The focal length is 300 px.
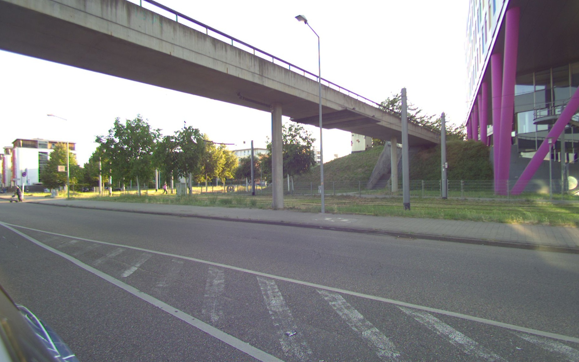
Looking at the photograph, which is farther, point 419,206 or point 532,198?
point 532,198

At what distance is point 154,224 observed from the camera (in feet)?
38.8

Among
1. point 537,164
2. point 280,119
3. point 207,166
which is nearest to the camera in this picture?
point 280,119

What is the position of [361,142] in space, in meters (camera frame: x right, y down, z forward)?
(11.06, -5.66, 46.54)

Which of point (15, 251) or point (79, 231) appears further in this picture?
point (79, 231)

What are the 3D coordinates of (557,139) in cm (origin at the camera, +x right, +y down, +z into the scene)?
(2058, -307, 2360)

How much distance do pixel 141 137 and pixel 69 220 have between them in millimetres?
14664

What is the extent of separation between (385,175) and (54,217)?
36144mm

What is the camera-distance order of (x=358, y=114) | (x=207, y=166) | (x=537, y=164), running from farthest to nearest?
(x=207, y=166), (x=537, y=164), (x=358, y=114)

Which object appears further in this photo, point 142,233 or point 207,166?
point 207,166

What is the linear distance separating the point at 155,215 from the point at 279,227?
8468 mm

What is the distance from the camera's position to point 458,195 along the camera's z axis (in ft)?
82.3

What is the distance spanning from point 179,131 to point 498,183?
26.7 meters

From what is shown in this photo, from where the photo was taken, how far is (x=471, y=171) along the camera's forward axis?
31.7 meters

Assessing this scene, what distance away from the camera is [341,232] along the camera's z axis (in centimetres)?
1006

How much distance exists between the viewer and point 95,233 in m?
9.60

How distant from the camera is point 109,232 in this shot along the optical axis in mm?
9519

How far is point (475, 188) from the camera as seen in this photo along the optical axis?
98.3 ft

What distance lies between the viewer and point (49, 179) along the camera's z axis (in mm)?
64018

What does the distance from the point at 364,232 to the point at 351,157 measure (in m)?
36.6

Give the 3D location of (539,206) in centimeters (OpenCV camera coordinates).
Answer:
(1400, 142, 1723)

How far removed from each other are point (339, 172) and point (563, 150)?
2372cm

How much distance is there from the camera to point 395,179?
31.6 m
